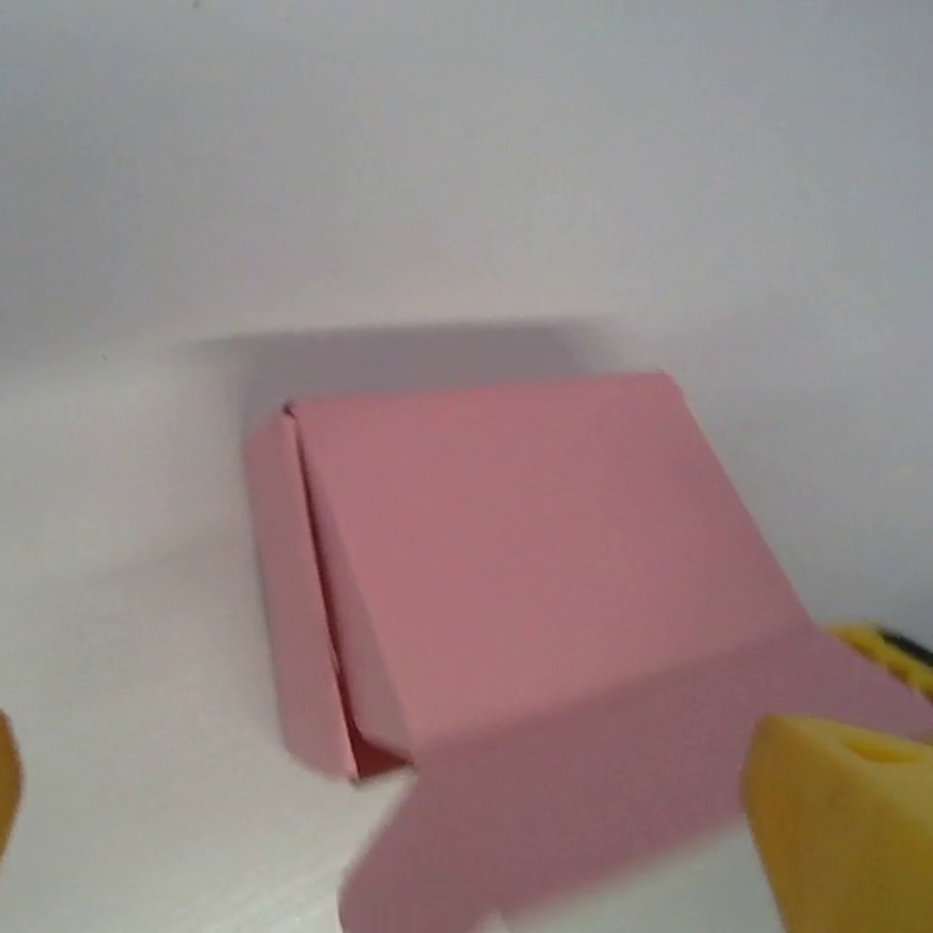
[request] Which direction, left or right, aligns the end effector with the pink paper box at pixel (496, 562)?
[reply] I'm going with right.
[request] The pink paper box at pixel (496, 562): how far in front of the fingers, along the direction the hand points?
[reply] Something like 0.104 m.
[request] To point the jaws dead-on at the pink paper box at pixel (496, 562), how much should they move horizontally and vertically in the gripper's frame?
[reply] Go 0.028 m right and 0.041 m down.
